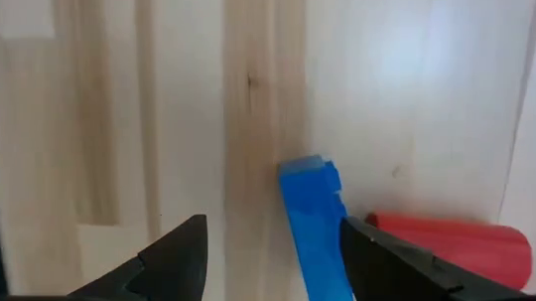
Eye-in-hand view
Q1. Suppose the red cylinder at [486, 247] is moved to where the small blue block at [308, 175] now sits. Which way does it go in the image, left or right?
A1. left

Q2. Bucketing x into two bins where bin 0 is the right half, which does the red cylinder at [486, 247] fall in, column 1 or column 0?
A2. column 0

